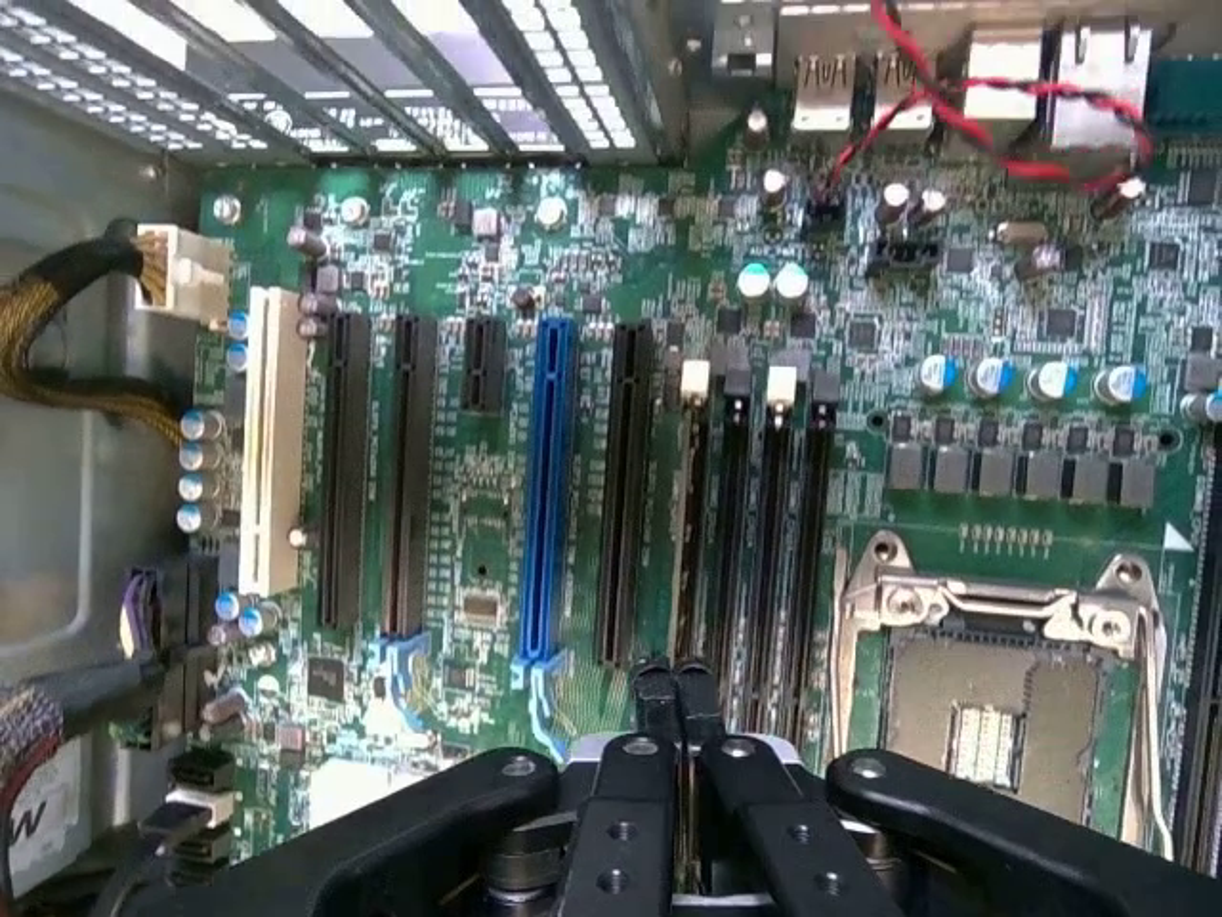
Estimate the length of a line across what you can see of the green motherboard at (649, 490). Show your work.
Real size ~ 23.6 cm
Edge pixels: (302, 495), (1209, 483)
Apparent size = sqrt((1209 - 302)**2 + (495 - 483)**2) = 907 px
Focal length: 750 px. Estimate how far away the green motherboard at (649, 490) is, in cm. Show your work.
Depth = focal length * real size / apparent size = 750 * 23.6 / 907 = 19.5 cm
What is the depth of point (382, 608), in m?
0.209
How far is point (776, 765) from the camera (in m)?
0.105
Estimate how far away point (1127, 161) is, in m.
0.169
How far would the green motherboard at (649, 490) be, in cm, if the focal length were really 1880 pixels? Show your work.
Depth = focal length * real size / apparent size = 1880 * 23.6 / 907 = 48.9 cm
